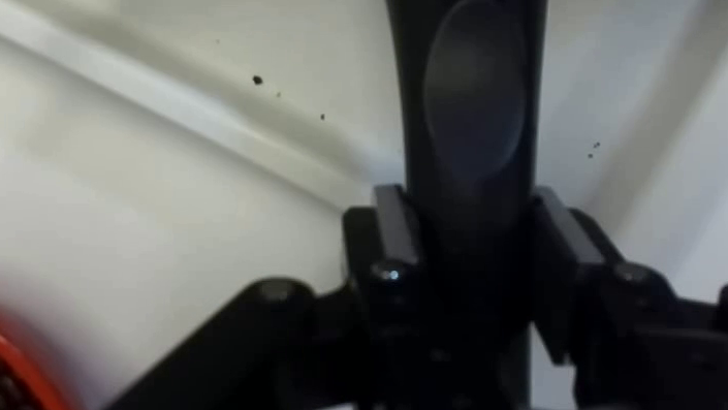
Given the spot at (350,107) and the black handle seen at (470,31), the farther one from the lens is the spot at (350,107).
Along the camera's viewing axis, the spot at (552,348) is 6.0 in out.
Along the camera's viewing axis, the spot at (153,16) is 9.8 in out.
